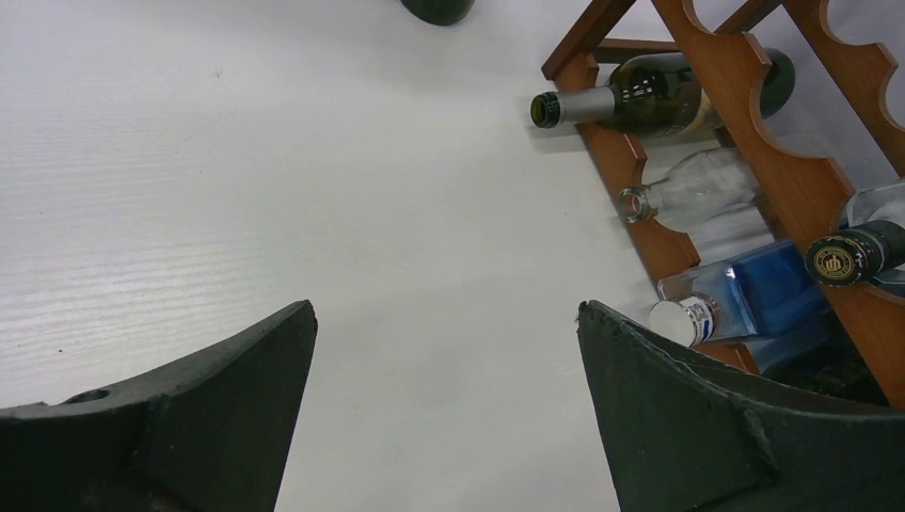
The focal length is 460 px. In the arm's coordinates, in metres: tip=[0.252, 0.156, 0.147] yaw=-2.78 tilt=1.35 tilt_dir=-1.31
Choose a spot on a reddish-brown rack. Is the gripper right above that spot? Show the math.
Reddish-brown rack: pixel (806, 186)
Spot straight below the gripper: (349, 380)
Error right in the picture ≈ 0.239 m
Error up in the picture ≈ 0.111 m
Picture right, in the arm's axes = (cos(yaw), sin(yaw)) = (cos(-2.78), sin(-2.78)) = (-0.935, -0.354)
Picture up, in the arm's axes = (-sin(yaw), cos(yaw)) = (0.354, -0.935)
Move = error right × picture right + error up × picture up = 0.239 × (-0.935, -0.354) + 0.111 × (0.354, -0.935) = (-0.184, -0.188) m
New position = tip + move = (0.252, 0.156) + (-0.184, -0.188) = (0.068, -0.032) m
Length of the move = √((-0.184)² + (-0.188)²) = 0.263 m
Lined up (within 0.02 m)? 0.263 ≥ 0.02, so no
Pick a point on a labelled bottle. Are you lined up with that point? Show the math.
Labelled bottle: pixel (749, 296)
Spot straight below the gripper: (349, 380)
Error right in the picture ≈ 0.233 m
Error up in the picture ≈ 0.055 m
Picture right, in the arm's axes = (cos(yaw), sin(yaw)) = (cos(-2.78), sin(-2.78)) = (-0.935, -0.354)
Picture up, in the arm's axes = (-sin(yaw), cos(yaw)) = (0.354, -0.935)
Move = error right × picture right + error up × picture up = 0.233 × (-0.935, -0.354) + 0.055 × (0.354, -0.935) = (-0.198, -0.134) m
New position = tip + move = (0.252, 0.156) + (-0.198, -0.134) = (0.054, 0.022) m
Length of the move = √((-0.198)² + (-0.134)²) = 0.239 m
Lined up (within 0.02 m)? 0.239 ≥ 0.02, so no
